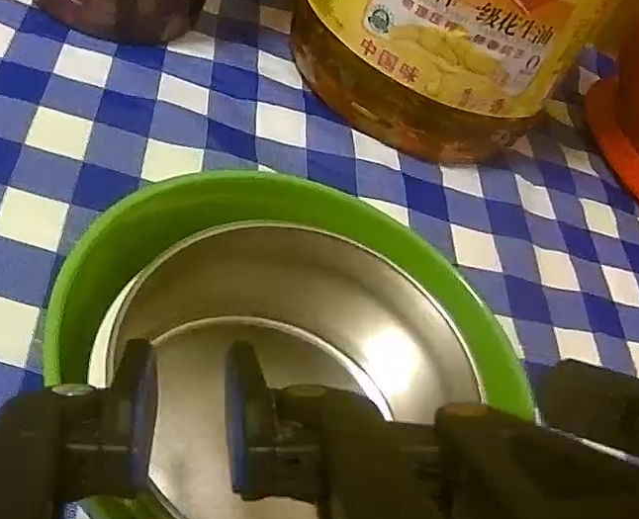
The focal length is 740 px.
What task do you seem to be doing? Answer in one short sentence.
I seem to be handling metal bowls stacked inside a green one.
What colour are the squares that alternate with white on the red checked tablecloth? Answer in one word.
Blue
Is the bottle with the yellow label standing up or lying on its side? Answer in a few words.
Standing upright
Relative to the camera, is the steel bowl at [317, 324] farther off than the point at [569, 325]? (yes/no)
No
With the point at [466, 343] as zero, what's the depth of the point at [162, 167]?
106 millimeters
Looking at this photo, is the green bowl at [277, 191] or the point at [524, 462] farther from where the picture was taken?
The green bowl at [277, 191]
